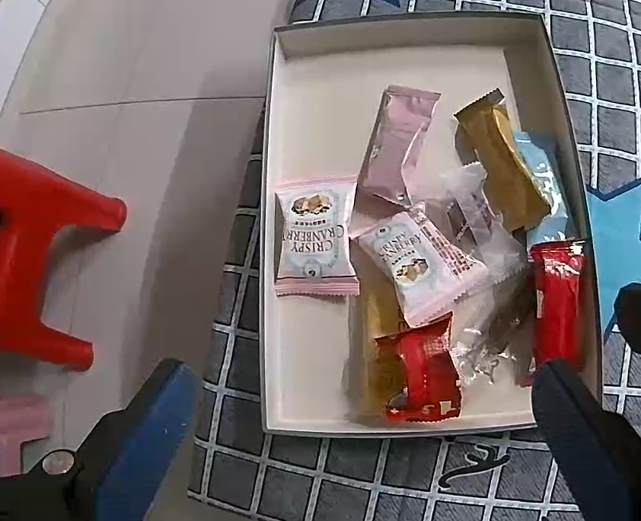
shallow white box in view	true
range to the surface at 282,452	11.8 inches
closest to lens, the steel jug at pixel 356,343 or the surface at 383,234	not in this picture
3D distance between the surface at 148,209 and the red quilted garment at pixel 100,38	not in the image
